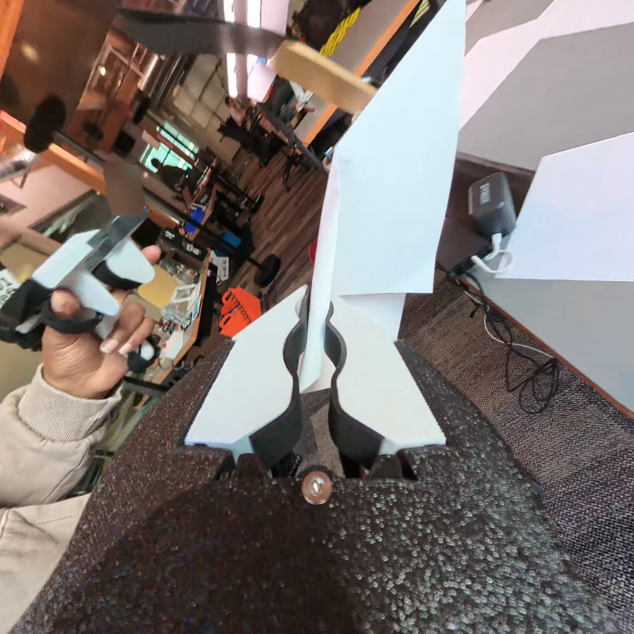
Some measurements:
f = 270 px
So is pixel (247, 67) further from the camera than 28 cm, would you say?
Yes.
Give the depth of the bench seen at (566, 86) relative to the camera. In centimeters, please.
43.7 cm.
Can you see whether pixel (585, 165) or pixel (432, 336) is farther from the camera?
Pixel (432, 336).
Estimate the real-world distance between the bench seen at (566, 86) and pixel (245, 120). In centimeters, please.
463.6 cm.
